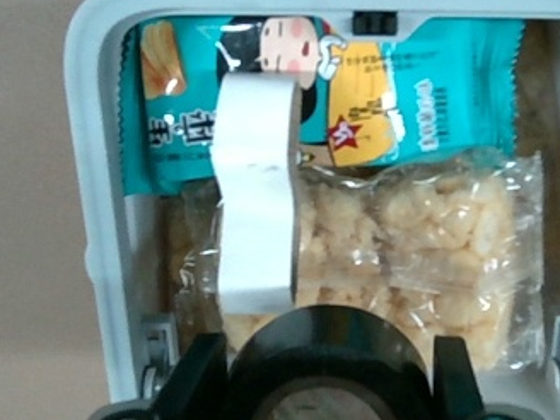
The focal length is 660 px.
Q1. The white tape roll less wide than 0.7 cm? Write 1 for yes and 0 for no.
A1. 0

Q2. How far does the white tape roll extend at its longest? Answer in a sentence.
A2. The maximum extent of the white tape roll is roughly 6 cm.

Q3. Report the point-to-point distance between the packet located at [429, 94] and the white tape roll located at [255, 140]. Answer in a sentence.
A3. distance from the packet located at [429, 94] to the white tape roll located at [255, 140] is roughly 5 cm

